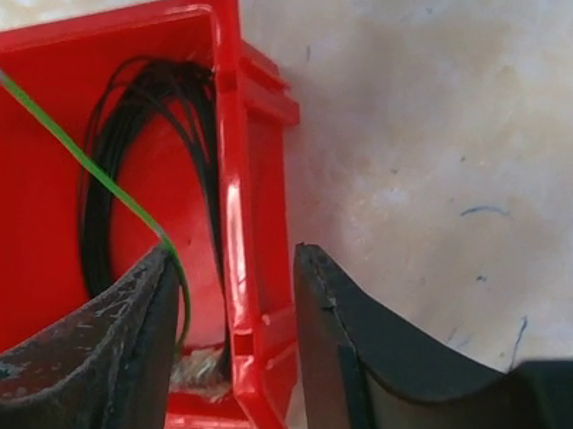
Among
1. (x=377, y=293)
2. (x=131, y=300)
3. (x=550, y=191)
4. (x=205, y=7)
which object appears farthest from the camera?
(x=377, y=293)

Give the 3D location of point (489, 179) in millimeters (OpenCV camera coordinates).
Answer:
(83, -15, 258)

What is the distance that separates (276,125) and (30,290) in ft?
0.414

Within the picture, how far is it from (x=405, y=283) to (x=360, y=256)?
2.2 centimetres

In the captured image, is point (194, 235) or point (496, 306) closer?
point (496, 306)

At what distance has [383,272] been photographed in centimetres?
27.0

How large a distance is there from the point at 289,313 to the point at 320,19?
0.134m

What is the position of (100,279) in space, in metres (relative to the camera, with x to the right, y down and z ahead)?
(-0.091, 0.031, 0.297)

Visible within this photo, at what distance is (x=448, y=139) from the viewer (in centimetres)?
26.2

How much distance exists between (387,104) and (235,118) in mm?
89

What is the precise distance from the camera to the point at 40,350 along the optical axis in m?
0.084

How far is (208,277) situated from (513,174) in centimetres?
14.1

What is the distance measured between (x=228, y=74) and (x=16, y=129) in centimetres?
10.7

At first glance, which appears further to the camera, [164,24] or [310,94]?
[310,94]

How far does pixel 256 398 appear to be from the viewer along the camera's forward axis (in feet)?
0.681

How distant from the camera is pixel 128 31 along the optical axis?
0.223m

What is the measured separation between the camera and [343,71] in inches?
10.85

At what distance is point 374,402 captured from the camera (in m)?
0.065

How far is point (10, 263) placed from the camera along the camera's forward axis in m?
0.249

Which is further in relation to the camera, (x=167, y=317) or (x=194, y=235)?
(x=194, y=235)

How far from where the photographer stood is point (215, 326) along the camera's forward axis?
287mm

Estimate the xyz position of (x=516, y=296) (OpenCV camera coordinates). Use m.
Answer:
(0.092, 0.033, 0.255)

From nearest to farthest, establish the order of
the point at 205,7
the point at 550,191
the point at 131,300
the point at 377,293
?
the point at 131,300 < the point at 205,7 < the point at 550,191 < the point at 377,293
